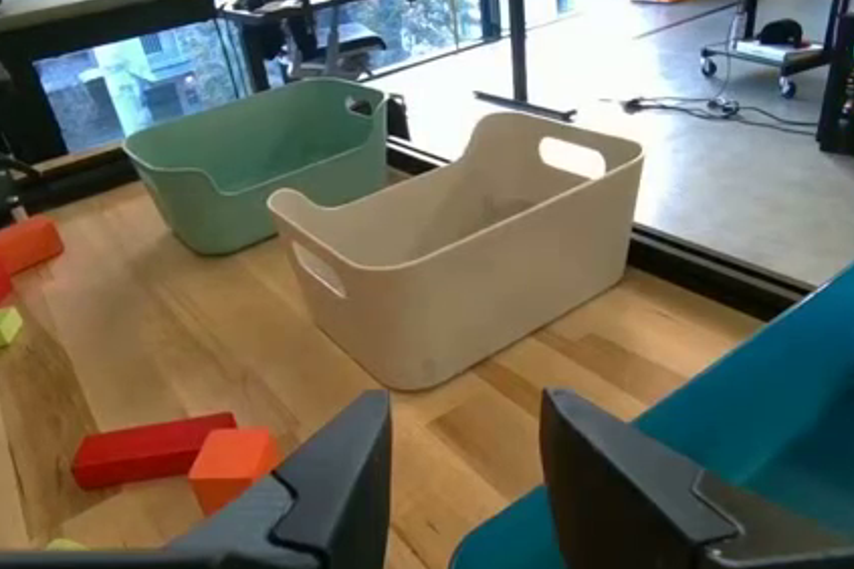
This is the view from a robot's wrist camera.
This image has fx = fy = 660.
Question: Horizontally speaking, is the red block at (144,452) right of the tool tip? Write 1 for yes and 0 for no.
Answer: 0

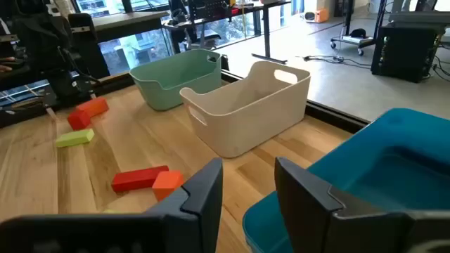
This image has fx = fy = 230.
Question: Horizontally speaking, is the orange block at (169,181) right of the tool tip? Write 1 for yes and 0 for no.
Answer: 0

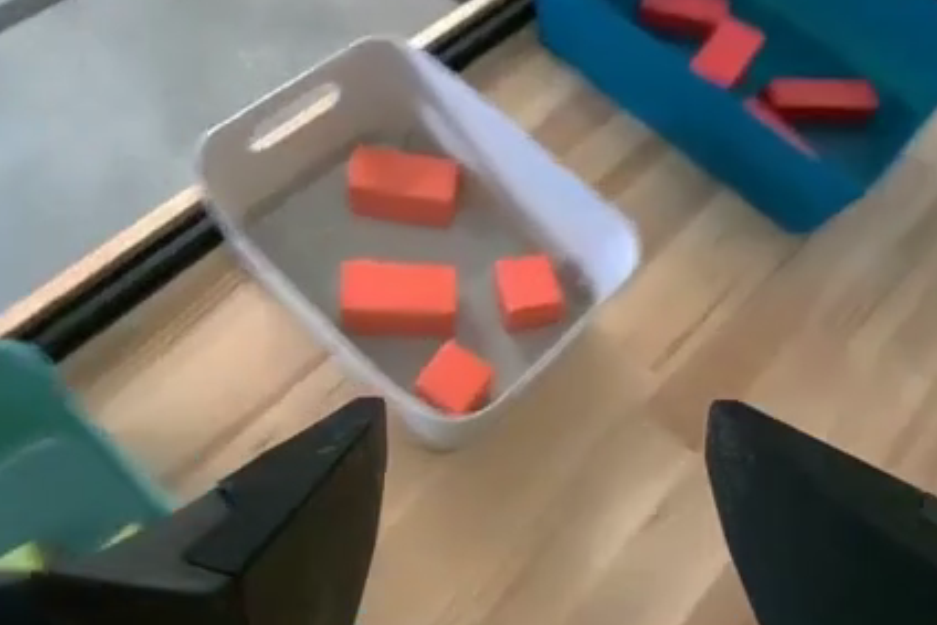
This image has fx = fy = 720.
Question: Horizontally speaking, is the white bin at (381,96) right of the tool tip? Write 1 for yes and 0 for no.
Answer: 0

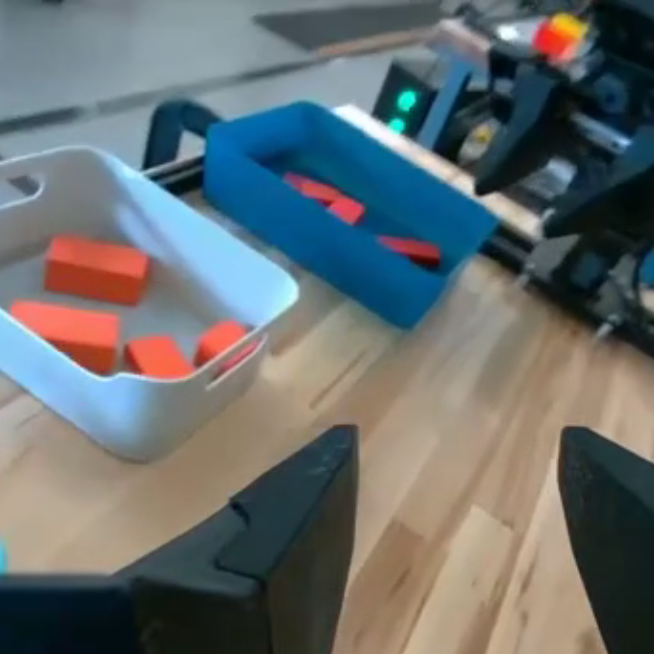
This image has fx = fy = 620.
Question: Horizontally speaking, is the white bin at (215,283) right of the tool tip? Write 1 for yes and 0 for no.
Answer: 0

